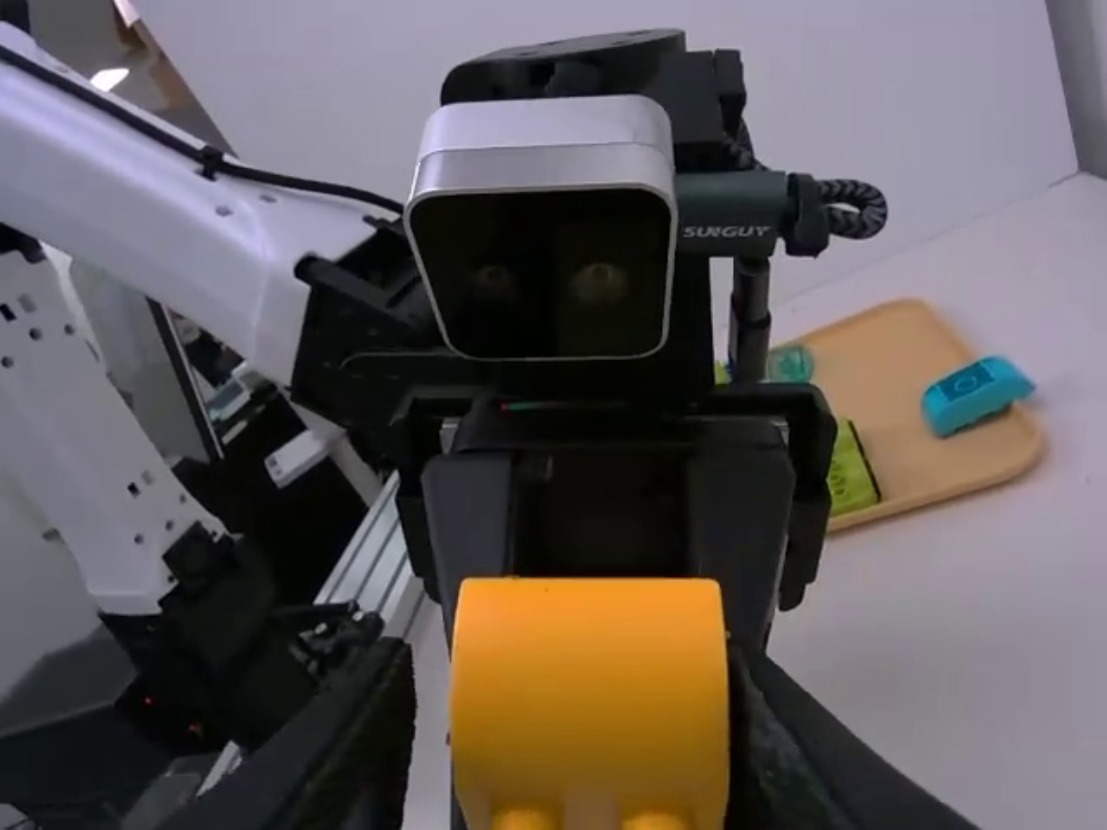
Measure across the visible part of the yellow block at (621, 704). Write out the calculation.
True span ≈ 3.3 cm
Endpoints: (452, 704), (727, 704)
Span in pixels = 727 − 452 = 275 px
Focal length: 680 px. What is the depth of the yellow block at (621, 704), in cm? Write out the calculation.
Distance from the camera = focal length × true span / span in pixels = 680 × 3.3 / 275 = 8.2 cm
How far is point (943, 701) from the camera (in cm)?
31.2
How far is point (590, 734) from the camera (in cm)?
8.0
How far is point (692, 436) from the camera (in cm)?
14.0
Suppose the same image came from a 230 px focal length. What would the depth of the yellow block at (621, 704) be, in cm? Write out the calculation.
Distance from the camera = focal length × true span / span in pixels = 230 × 3.3 / 275 = 2.8 cm
